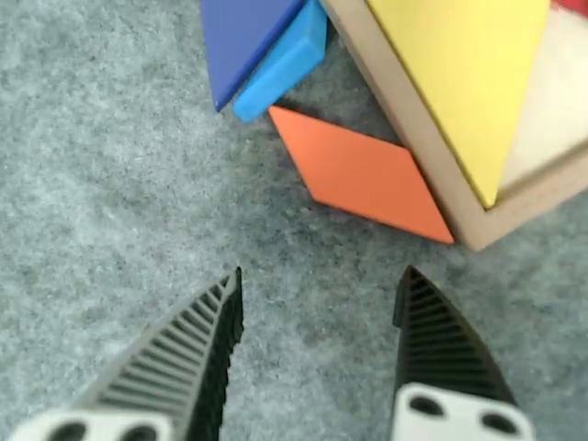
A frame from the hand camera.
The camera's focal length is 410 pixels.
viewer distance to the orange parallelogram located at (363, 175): 13.7 cm
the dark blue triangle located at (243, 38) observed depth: 13.5 cm
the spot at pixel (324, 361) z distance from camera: 14.9 cm
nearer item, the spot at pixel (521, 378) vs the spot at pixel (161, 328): the spot at pixel (161, 328)
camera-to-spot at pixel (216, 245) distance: 14.9 cm
